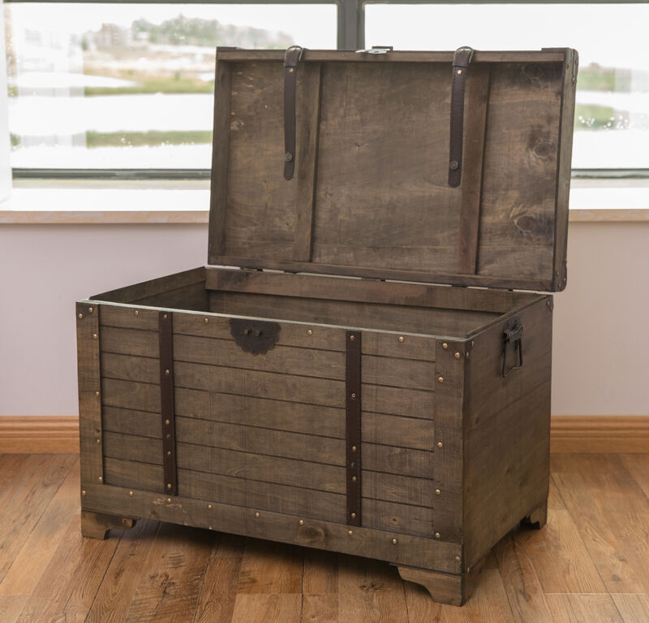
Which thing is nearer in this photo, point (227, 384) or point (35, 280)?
point (227, 384)

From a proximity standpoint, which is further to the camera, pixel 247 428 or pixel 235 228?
pixel 235 228

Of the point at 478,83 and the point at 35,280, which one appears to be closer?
the point at 478,83

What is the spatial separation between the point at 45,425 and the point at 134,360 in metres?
0.87

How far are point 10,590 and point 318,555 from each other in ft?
2.27

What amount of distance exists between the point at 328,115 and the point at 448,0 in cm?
78

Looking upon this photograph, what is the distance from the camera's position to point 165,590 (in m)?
2.13

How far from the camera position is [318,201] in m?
2.54

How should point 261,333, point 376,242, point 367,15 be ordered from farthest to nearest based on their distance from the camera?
point 367,15 > point 376,242 > point 261,333

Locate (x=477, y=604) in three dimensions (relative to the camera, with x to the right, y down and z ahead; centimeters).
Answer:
(32, 62, 207)

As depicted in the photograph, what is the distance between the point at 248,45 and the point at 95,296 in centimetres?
116

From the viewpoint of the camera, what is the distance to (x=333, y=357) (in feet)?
6.78

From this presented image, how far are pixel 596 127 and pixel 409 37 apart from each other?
0.67 meters

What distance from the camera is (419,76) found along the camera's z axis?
239 centimetres

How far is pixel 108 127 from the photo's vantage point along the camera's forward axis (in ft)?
10.4

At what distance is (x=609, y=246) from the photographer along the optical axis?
112 inches

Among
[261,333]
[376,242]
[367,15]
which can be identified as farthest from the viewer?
[367,15]

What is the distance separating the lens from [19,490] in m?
2.71

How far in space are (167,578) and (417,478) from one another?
614mm

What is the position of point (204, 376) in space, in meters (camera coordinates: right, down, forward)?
(-0.27, 0.15, 2.20)

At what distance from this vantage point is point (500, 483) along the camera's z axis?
2168 mm

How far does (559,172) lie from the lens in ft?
7.32

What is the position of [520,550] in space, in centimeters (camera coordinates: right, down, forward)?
(47, 57, 233)
